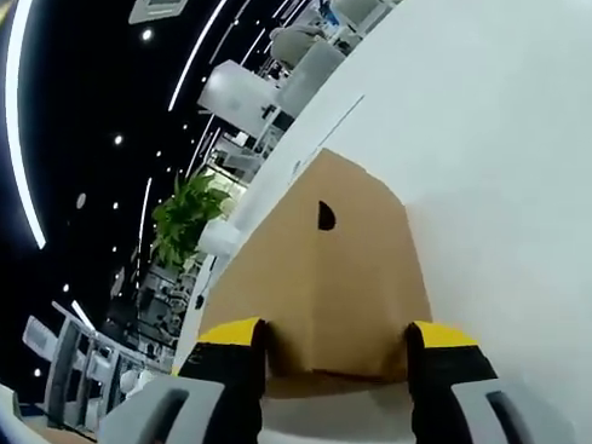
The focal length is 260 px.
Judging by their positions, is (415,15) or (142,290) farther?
(142,290)

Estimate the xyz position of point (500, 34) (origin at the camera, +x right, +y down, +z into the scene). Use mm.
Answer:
(232, -222, 162)

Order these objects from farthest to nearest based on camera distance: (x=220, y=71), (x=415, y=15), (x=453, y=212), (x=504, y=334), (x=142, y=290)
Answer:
(x=142, y=290), (x=220, y=71), (x=415, y=15), (x=453, y=212), (x=504, y=334)

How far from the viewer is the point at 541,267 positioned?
0.285 feet

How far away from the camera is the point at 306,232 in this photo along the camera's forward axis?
0.132 m

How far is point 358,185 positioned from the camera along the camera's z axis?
166 millimetres

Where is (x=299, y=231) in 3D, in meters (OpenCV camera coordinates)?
(0.002, 0.005, 0.140)

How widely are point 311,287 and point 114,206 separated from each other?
5047mm

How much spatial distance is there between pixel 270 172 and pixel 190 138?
556.5 centimetres

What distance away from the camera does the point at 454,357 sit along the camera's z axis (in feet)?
0.230

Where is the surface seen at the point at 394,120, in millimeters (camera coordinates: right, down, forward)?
(133, -141, 314)

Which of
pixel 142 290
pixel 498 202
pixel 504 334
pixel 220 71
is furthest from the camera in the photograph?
pixel 142 290

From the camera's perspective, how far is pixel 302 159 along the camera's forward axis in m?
0.656

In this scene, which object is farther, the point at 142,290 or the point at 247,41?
the point at 142,290

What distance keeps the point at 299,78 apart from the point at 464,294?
138.4 centimetres

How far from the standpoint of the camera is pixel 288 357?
0.095 metres

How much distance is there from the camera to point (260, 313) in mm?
132

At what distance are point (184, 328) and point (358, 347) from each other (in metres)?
1.661

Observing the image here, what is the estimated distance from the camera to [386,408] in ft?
0.436

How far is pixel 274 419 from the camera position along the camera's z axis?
233 millimetres

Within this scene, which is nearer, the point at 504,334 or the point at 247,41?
the point at 504,334

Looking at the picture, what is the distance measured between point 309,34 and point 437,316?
2.909 metres

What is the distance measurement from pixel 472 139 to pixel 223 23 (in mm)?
5358
